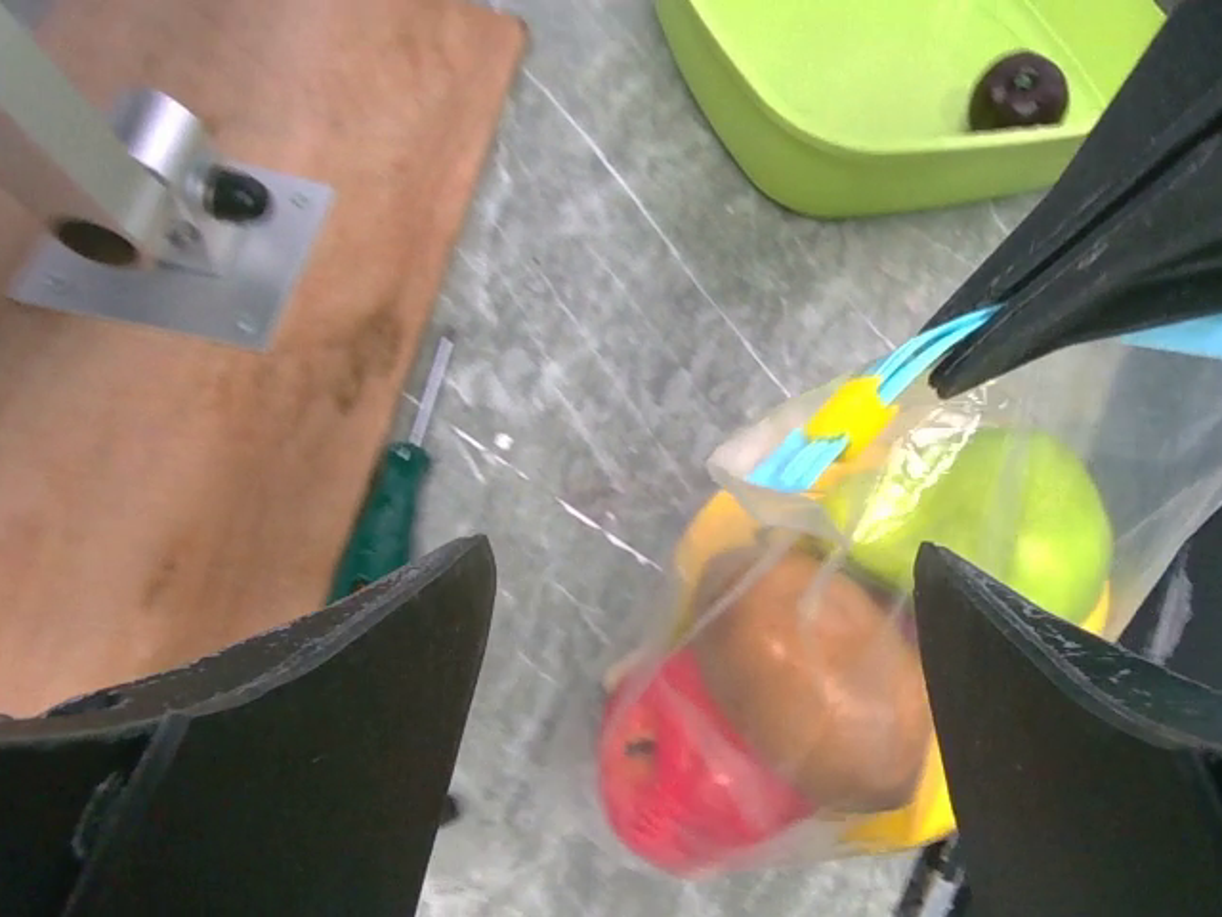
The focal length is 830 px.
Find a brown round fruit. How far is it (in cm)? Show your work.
Pixel: (1022, 94)
Opposite edges: (972, 93), (1067, 85)
Apparent size = sqrt((1067 - 972)^2 + (93 - 85)^2) = 95 px
Actual size: about 5.9 cm
Depth = focal length * actual size / apparent size = 830 * 5.9 / 95 = 51.5 cm
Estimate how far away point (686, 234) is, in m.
0.469
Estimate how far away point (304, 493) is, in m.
0.336
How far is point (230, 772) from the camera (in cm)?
7.3
